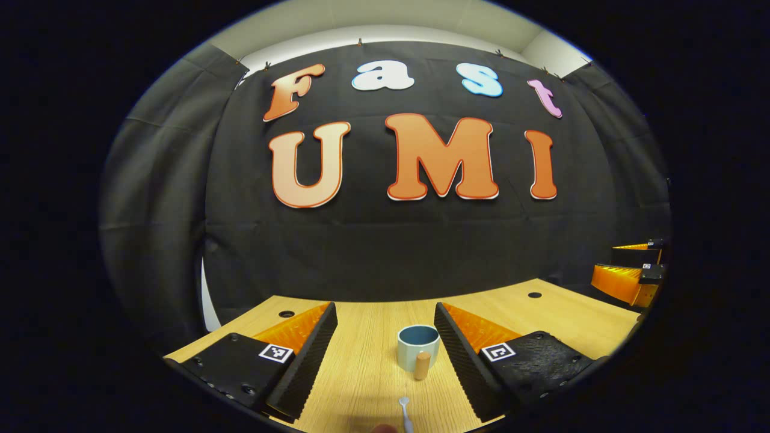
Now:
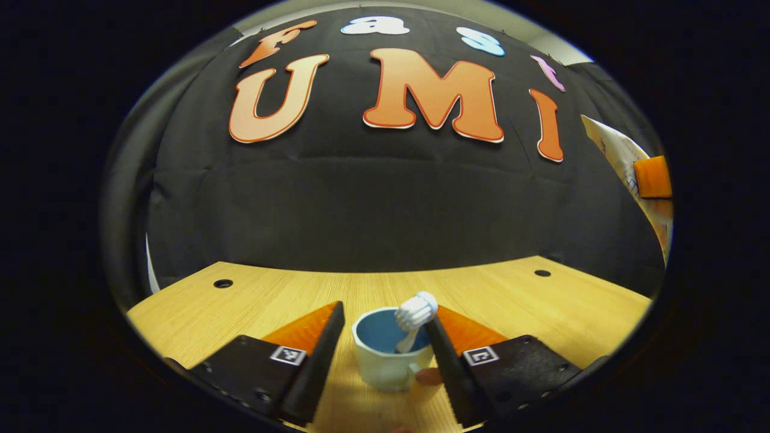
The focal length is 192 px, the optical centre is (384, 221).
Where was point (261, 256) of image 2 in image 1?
[313, 291]
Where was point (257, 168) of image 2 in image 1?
[307, 228]
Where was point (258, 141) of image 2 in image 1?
[305, 207]
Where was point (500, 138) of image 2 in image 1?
[496, 194]
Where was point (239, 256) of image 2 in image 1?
[292, 292]
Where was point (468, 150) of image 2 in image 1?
[469, 208]
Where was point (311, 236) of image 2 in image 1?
[354, 278]
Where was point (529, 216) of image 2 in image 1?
[526, 250]
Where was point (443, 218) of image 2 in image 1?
[451, 261]
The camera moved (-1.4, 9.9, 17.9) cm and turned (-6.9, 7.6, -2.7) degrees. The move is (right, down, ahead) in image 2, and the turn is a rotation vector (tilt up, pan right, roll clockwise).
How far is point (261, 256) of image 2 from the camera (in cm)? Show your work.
Match in image 1: (313, 291)
Lens distortion: too large to triangulate
Depth ≈ 47.8 cm
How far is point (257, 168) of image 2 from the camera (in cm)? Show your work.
Match in image 1: (307, 228)
Lens distortion: too large to triangulate
Depth ≈ 40.6 cm
